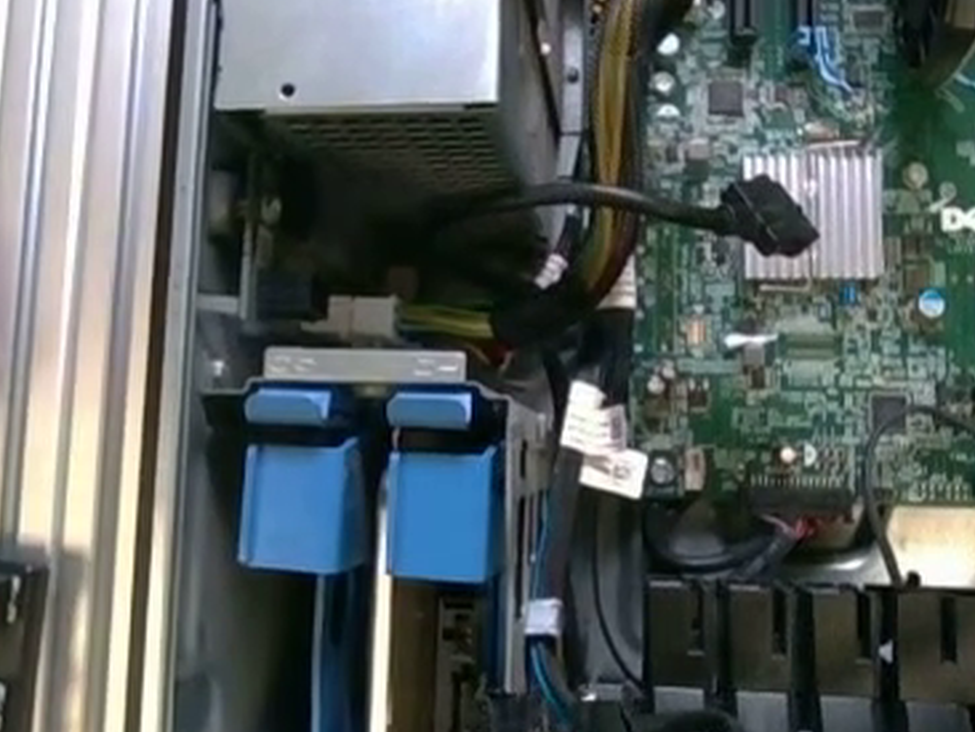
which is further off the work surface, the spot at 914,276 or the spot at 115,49 The spot at 914,276
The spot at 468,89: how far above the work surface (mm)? About 167 mm
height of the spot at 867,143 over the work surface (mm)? About 20 mm
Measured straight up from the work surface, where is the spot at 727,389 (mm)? About 18 mm
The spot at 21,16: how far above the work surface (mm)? About 0 mm
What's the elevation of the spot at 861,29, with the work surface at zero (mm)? About 18 mm
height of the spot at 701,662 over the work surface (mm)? About 94 mm
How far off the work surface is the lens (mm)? About 375 mm
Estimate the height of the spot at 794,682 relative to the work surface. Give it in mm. About 92 mm
